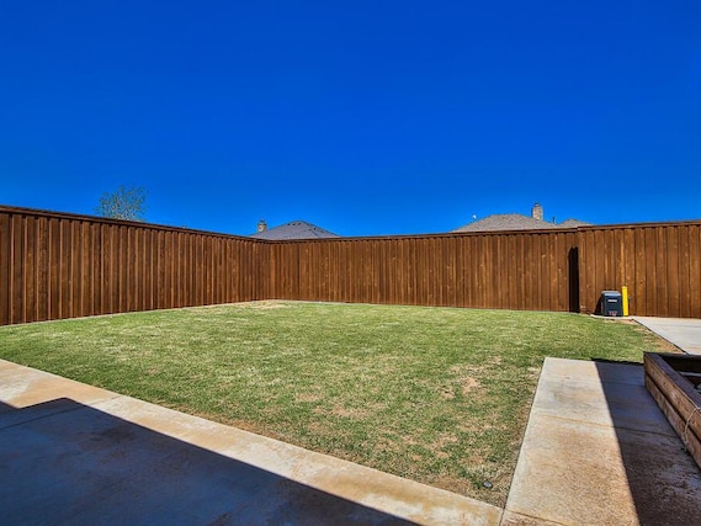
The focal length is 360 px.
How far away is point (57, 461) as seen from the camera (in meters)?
1.82

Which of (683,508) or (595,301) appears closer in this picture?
(683,508)

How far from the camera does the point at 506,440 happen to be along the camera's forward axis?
2.02 meters

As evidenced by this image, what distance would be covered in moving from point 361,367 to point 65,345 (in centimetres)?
405

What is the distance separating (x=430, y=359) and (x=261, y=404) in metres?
2.05

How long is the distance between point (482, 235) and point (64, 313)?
10321 millimetres

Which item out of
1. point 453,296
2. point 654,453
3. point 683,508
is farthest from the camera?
point 453,296

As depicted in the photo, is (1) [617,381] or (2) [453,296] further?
(2) [453,296]

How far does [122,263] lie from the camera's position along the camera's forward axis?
29.6 feet

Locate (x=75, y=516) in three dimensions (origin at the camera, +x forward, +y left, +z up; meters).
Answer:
(1.38, 1.03, -0.96)

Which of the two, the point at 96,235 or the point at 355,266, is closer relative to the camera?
the point at 96,235

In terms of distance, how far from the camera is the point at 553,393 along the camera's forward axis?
9.10 ft

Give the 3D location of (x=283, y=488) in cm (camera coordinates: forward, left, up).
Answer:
(154, 28, -96)

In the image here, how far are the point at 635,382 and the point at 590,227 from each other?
668 centimetres

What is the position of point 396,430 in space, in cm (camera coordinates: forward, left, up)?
(216, -28, -101)

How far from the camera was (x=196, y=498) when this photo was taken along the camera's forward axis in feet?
4.88

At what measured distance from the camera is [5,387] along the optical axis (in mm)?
3020

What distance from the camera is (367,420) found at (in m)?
2.31

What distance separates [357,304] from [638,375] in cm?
843

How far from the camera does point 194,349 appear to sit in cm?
458

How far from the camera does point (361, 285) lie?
1192 centimetres

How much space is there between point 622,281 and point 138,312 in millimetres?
11750

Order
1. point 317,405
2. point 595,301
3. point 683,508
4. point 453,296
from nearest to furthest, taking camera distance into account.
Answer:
1. point 683,508
2. point 317,405
3. point 595,301
4. point 453,296
